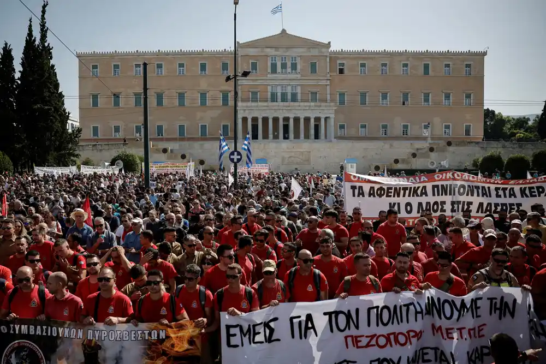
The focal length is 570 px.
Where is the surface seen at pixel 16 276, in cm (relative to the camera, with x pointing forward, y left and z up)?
(504, 228, -85)

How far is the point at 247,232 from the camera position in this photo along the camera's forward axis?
851cm

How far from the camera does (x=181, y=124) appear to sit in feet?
197

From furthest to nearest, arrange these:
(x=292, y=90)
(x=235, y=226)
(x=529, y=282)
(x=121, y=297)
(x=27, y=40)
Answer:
(x=292, y=90)
(x=27, y=40)
(x=235, y=226)
(x=529, y=282)
(x=121, y=297)

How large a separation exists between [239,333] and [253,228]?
3926 millimetres

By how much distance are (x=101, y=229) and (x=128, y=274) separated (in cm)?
210

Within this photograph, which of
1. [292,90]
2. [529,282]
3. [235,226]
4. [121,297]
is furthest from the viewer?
[292,90]

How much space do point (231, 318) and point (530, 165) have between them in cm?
3539

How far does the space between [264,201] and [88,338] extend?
8.19 meters

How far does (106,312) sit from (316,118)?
55.1 meters

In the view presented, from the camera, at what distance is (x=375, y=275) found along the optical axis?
243 inches

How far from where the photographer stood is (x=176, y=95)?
59812 millimetres

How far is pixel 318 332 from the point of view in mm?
5012

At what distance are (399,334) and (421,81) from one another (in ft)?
193

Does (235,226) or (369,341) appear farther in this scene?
(235,226)

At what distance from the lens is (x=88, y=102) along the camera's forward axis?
60344 millimetres

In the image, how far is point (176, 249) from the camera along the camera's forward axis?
7066 millimetres

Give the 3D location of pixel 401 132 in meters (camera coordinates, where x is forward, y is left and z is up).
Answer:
(61.09, -13.88, 5.36)

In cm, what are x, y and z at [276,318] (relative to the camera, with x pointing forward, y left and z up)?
(501, -3, -121)

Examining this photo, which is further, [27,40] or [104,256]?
[27,40]

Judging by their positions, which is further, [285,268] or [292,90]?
[292,90]

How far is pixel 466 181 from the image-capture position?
9.80 m

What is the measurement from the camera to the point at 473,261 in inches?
270
